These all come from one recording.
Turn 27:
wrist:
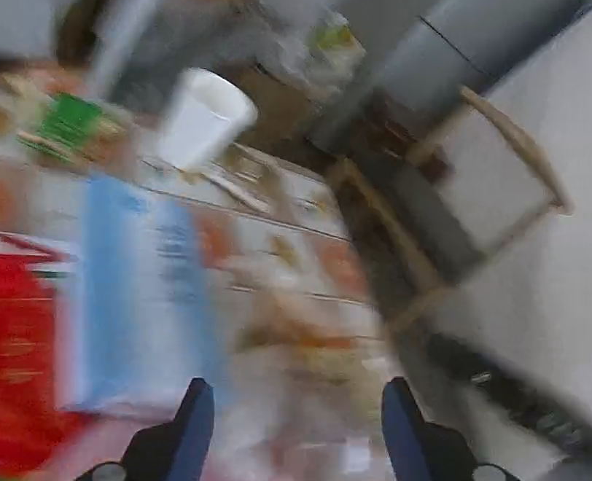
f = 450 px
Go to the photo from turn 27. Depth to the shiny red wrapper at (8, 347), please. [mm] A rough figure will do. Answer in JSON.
{"estimate_mm": 170}
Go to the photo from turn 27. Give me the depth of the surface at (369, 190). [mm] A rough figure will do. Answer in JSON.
{"estimate_mm": 974}
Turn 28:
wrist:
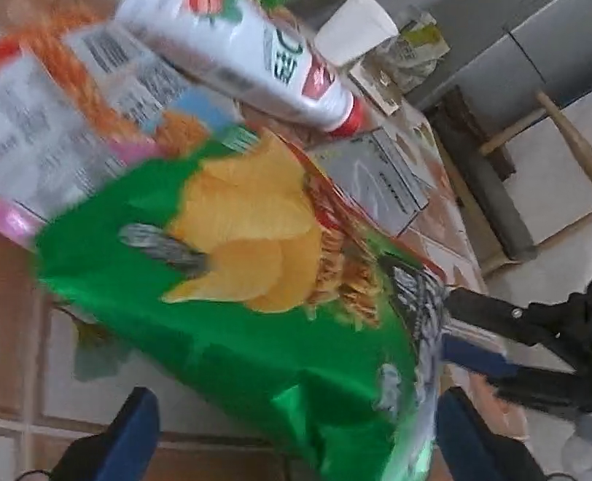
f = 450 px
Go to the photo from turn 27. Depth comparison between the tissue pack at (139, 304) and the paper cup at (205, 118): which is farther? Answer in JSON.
{"estimate": "paper cup"}
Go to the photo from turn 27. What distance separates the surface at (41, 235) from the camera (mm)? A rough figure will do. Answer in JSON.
{"estimate_mm": 278}
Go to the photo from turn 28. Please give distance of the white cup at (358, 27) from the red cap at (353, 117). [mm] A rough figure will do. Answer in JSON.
{"estimate_mm": 198}
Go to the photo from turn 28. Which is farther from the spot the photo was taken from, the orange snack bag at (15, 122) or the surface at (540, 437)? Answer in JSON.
{"estimate": "surface at (540, 437)"}
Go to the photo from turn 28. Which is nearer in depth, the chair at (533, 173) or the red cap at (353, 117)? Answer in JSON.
{"estimate": "red cap"}
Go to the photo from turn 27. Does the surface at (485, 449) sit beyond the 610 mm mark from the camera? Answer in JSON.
{"estimate": true}
